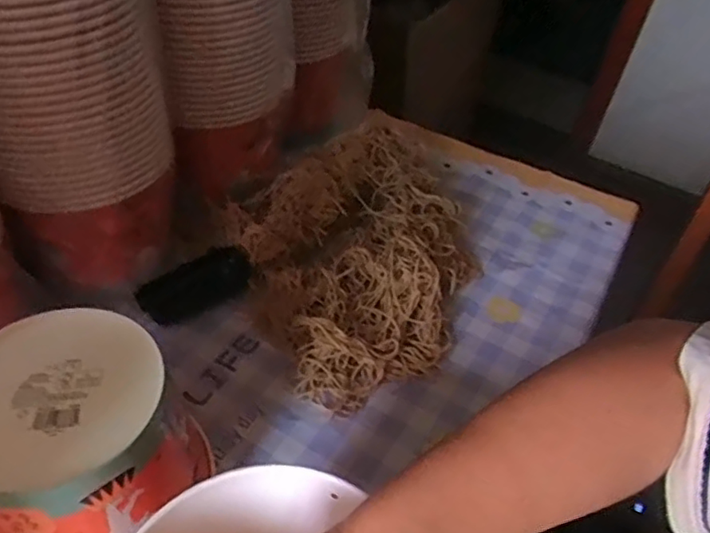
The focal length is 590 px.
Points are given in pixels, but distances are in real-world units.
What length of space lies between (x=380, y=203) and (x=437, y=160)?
0.207m

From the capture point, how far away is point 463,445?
28.7cm

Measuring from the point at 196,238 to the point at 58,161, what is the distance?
0.666 feet

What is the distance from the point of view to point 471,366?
0.575 metres

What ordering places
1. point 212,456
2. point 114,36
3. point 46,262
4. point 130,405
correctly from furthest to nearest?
point 46,262
point 212,456
point 114,36
point 130,405

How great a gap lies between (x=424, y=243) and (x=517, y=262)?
0.496 feet

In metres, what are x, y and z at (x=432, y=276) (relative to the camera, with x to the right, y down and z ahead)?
(0.077, 0.010, 0.587)

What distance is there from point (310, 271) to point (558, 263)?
0.310 m

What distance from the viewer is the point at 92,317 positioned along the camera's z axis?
1.309 ft

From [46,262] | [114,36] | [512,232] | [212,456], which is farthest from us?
[512,232]

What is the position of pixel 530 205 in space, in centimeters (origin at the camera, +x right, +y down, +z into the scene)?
(23.3, -8.1, 78.6)

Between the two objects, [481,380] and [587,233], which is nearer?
[481,380]

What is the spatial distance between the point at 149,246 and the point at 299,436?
0.240m

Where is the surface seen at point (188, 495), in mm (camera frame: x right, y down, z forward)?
(-93, 128, 331)

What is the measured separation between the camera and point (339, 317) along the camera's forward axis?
1.803 ft

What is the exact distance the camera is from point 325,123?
0.797 meters

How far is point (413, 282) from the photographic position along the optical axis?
1.905 feet

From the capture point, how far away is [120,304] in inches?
22.81

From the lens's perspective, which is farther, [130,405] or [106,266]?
[106,266]

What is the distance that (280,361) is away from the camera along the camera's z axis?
0.554 metres

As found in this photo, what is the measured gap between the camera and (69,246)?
524 mm

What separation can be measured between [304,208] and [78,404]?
0.318 m
